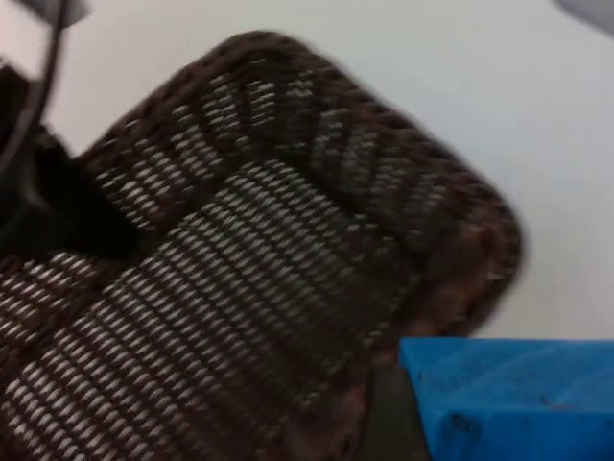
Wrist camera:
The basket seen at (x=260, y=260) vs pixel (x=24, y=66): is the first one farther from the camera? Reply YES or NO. NO.
